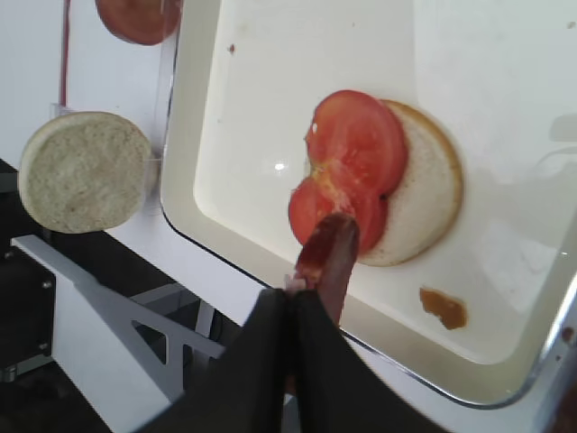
pixel (131, 87) depth value: 36 cm
closest between pixel (446, 228) and pixel (41, 178): Pixel (446, 228)
pixel (46, 49) distance from viewpoint: 42 cm
pixel (108, 324) depth from viewpoint: 42 cm
shallower of pixel (237, 316) and pixel (53, 315): Pixel (237, 316)
